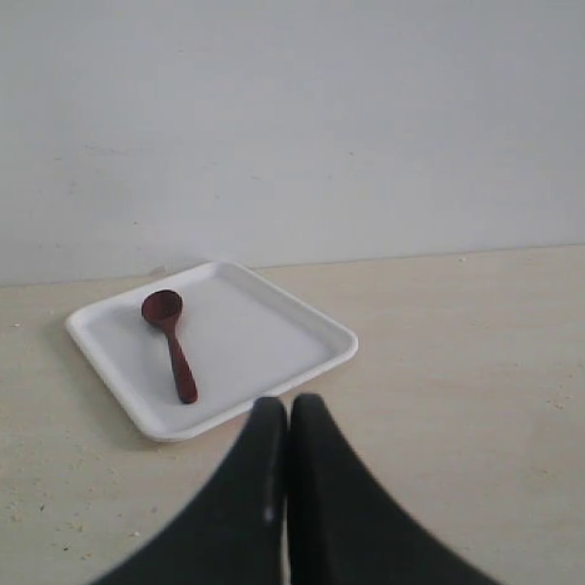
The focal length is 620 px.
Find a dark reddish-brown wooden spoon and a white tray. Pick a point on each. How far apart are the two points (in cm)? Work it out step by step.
Dark reddish-brown wooden spoon: pixel (162, 307), depth ≈ 61.0 cm
White tray: pixel (253, 341), depth ≈ 55.7 cm
Offset across the image ≈ 9.8 cm
Depth offset = 61.0 − 55.7 = 5.3 cm
Straight-line distance = √(offset across the image² + depth offset²) = √(9.8² + 5.3²) = 11.1 cm
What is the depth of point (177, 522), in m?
0.07
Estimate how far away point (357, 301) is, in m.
0.61
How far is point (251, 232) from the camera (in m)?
0.69
